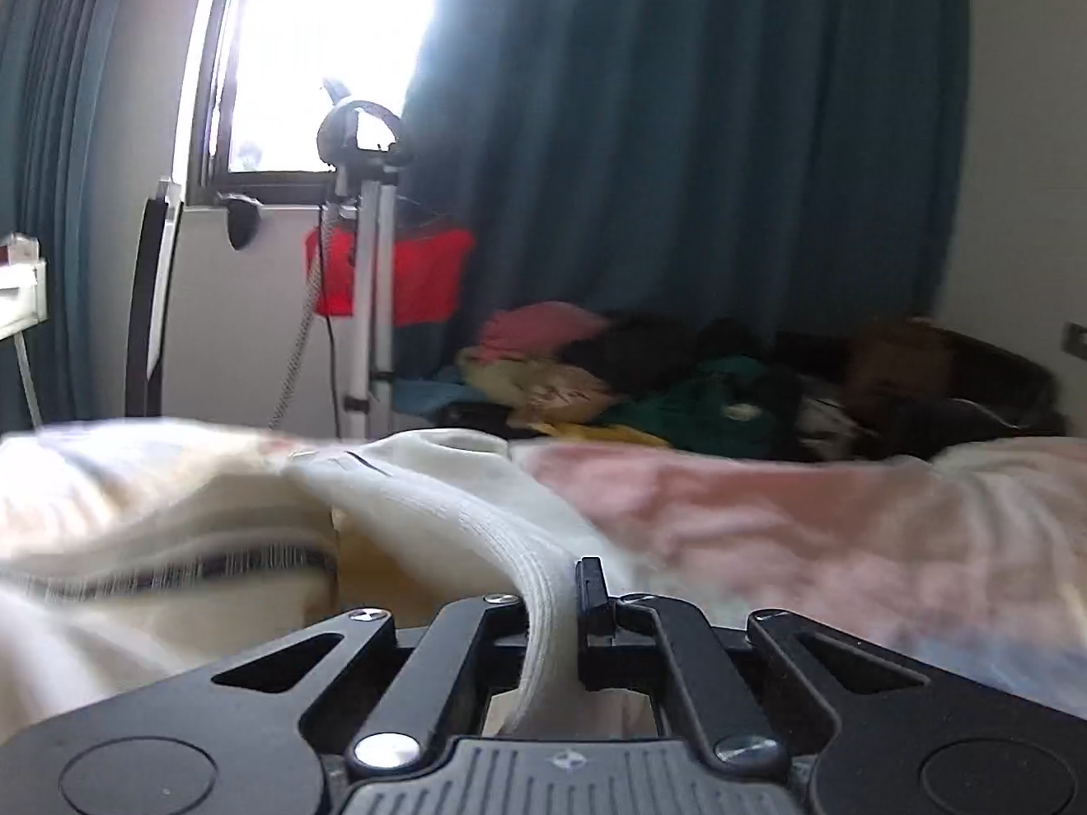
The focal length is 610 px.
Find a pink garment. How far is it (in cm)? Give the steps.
Position in the image: (539, 328)
Edge pixels: (479, 335), (608, 323)
Apparent span = √((608 - 479)² + (335 - 323)²) = 130 px
Real span ≈ 30.9 cm
Distance from the camera = focal length · real span / apparent span = 610 · 30.9 / 130 = 145.0 cm
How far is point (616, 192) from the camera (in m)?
1.568
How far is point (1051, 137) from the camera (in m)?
1.281
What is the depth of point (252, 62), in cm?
136.7
